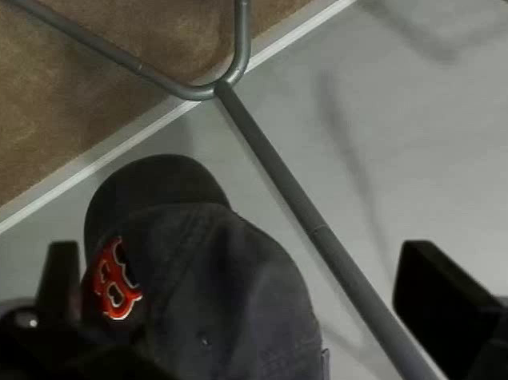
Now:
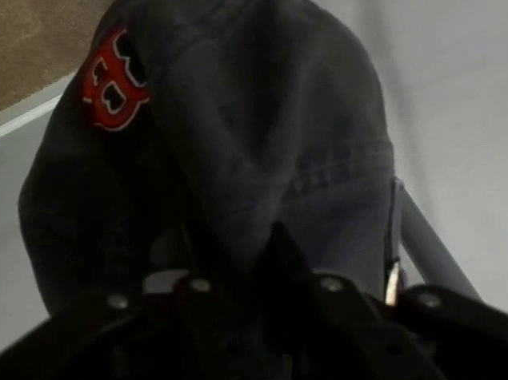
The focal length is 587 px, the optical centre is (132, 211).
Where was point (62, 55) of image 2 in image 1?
[56, 149]
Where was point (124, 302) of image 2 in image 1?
on the gripper
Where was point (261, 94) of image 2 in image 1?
[222, 323]
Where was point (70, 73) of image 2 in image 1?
[64, 164]
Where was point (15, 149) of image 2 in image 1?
[22, 241]
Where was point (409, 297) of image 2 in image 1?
on the gripper
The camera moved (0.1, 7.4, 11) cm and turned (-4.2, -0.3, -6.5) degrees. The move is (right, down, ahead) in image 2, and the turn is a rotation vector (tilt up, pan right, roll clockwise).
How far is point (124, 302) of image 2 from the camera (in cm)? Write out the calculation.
Match in image 1: it moves with the camera, so can't triangulate
Depth by eye ≈ 12.1 cm
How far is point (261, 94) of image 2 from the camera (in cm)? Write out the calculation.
Match in image 1: (222, 323)
Lens distortion: small
With the camera's turn undone = (222, 323) rotated by (4.2, 0.3, 6.5) degrees = (213, 289)
Parallax in y = 289 - 94 = 195 px
Pixels from centre = 289 - 211 = 78 px
Depth = (focal length * move down - pixels from centre * move ahead) / parallax = (587 * 7.4 - 78 * 11) / 195 = (4343.8 - 858) / 195 = 3485.8 / 195 = 17.9 cm
